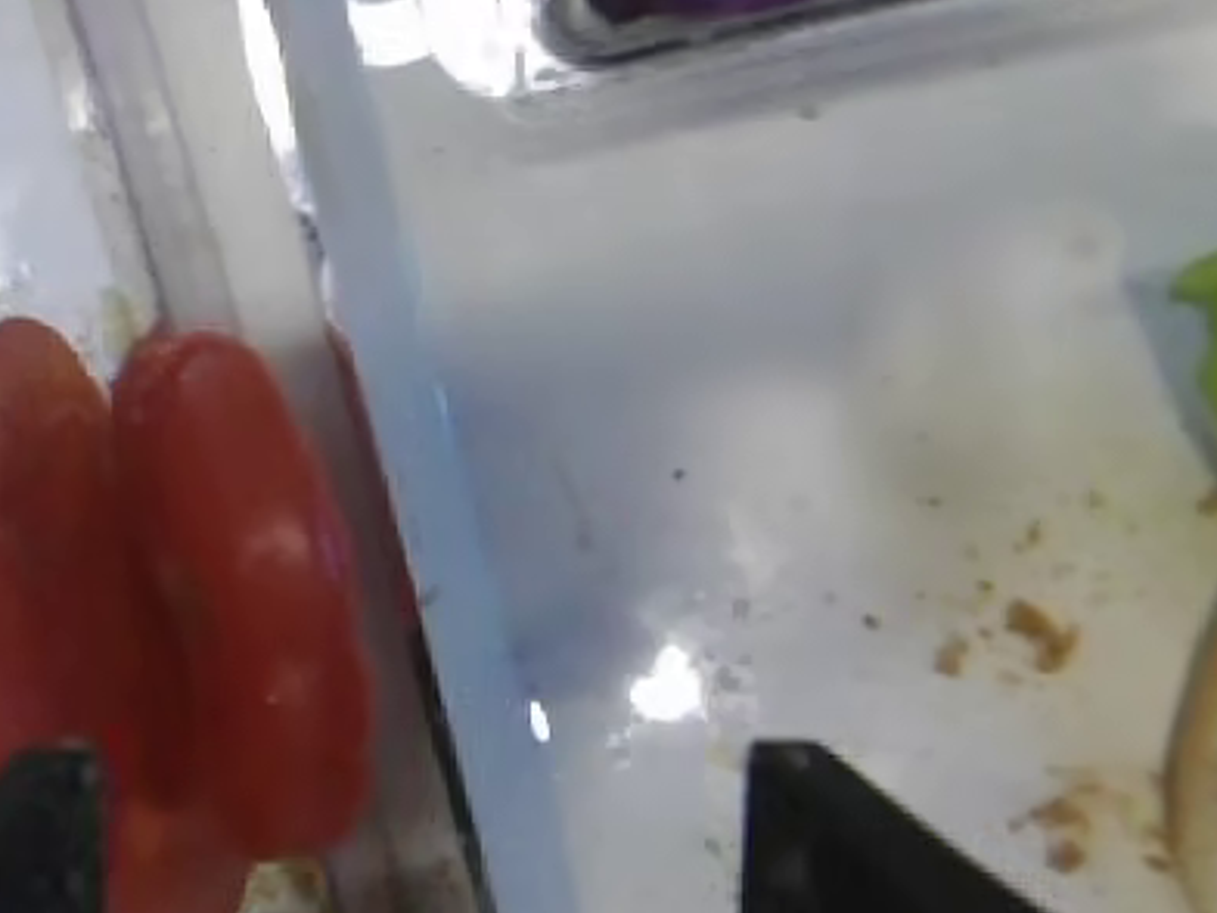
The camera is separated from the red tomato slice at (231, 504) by 0.160 m.
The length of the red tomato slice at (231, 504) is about 0.059 m.
